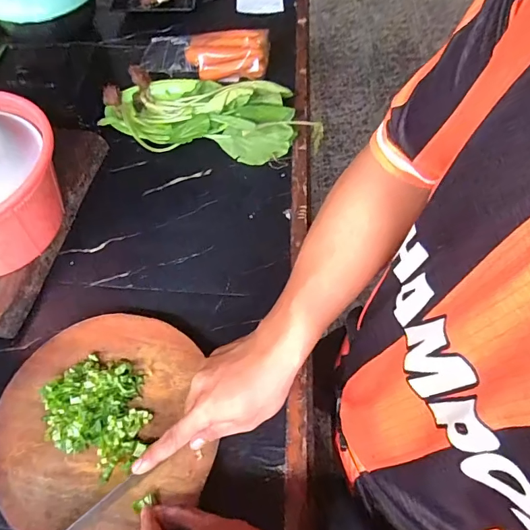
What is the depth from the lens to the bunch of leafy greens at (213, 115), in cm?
71.3
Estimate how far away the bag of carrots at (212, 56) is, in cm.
79.1
